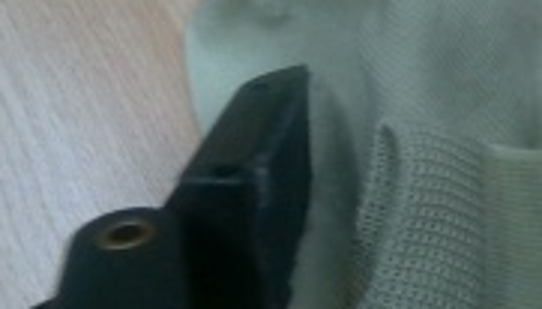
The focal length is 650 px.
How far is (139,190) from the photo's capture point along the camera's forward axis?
116 mm

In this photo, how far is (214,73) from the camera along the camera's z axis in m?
0.107

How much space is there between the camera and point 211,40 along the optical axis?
10.7cm

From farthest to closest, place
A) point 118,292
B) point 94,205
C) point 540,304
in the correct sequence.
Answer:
point 94,205
point 540,304
point 118,292

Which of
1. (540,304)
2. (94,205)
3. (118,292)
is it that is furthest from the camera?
(94,205)

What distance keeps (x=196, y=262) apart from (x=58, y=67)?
0.067 m

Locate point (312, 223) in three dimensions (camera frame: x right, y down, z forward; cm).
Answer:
(0.6, 1.0, 9.3)

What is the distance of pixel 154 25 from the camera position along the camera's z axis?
0.413 feet

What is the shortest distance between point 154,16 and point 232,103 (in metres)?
0.046

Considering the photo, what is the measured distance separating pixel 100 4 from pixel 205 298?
7.5 cm

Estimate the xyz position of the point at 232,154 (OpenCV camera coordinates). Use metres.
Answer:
(-0.004, 0.000, 0.074)

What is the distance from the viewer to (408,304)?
0.079 m

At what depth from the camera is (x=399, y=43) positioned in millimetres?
91

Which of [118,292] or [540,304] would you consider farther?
[540,304]

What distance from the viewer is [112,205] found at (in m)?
0.116

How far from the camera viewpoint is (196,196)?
0.070 metres

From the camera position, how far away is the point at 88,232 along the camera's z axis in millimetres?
69

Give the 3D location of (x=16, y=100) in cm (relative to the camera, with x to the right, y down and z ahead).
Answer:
(-4.4, -1.0, 12.5)

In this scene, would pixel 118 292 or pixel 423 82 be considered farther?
pixel 423 82

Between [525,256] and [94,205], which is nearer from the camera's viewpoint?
[525,256]

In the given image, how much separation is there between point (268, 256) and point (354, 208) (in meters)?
0.023

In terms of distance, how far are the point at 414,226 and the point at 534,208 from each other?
0.058 feet

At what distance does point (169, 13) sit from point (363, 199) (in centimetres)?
6.0
